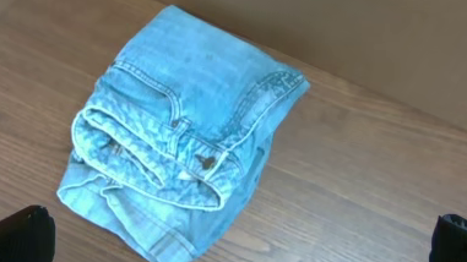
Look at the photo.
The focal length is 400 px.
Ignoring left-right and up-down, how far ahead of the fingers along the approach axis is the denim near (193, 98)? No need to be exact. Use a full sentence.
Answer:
The forward distance from the fingertips along the tool axis to the denim near (193, 98) is 14in.
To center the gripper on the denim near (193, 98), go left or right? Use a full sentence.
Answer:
From the hand's current position, the denim near (193, 98) is to the left.
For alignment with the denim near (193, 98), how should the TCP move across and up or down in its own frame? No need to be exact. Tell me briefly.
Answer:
The gripper should go 2in to the left and 6in down.
